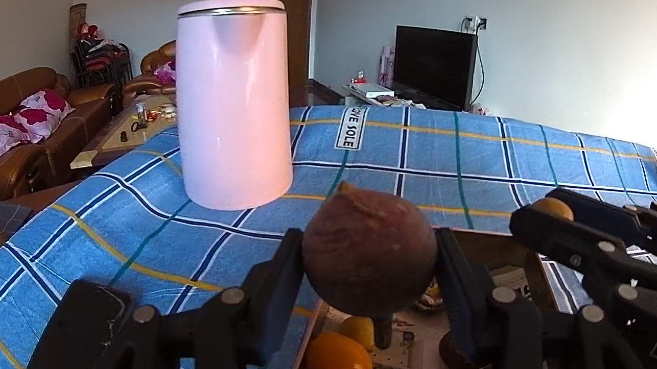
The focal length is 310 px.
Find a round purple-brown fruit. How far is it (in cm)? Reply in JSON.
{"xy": [369, 251], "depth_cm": 8.8}
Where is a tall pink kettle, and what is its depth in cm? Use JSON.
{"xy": [234, 108], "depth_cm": 27.7}
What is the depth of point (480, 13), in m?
1.64
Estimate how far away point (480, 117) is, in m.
0.47
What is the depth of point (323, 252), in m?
0.09
